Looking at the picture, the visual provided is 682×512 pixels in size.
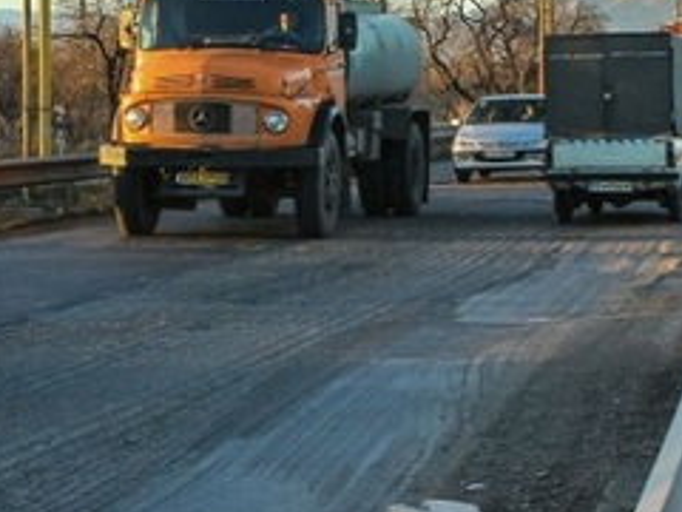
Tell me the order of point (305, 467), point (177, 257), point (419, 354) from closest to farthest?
point (305, 467)
point (419, 354)
point (177, 257)

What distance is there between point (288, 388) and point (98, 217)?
51.4ft

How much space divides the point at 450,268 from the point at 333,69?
4.72 m

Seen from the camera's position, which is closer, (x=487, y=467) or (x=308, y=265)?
(x=487, y=467)

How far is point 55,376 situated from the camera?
11.4 meters

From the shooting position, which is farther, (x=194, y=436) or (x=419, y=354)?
(x=419, y=354)

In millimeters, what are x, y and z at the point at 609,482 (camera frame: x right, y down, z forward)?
(1119, 942, 8400)

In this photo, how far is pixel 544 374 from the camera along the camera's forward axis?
11.7 m

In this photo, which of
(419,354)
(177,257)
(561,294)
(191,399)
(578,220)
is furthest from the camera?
(578,220)

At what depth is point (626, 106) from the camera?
26.3 m

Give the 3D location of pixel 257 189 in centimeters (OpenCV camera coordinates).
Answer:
(-93, -74, 2205)

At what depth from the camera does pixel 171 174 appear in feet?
72.3

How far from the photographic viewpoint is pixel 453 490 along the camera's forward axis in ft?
27.5

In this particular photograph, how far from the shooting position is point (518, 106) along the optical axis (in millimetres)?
36598

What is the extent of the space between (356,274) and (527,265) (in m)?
1.86

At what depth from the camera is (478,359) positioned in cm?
1232

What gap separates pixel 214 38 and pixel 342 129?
2.12m

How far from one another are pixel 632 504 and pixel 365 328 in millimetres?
6103

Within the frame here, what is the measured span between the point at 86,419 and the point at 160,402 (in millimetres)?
631

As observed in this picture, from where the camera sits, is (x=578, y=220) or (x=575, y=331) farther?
(x=578, y=220)

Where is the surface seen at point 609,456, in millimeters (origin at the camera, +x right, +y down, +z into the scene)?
(1202, 897, 9020)

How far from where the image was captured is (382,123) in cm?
2587

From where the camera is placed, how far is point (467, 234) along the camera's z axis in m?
23.1
